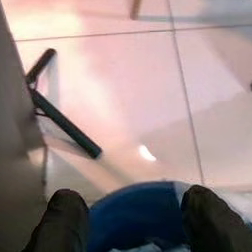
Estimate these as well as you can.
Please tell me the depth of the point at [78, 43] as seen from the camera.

1.062 m.

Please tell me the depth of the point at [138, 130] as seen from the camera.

0.918 m.

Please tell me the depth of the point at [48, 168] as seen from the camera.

0.862 m.

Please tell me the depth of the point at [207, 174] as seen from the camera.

0.860 m.

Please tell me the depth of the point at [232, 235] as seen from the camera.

0.078 m.

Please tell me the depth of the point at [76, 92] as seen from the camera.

0.972 m.

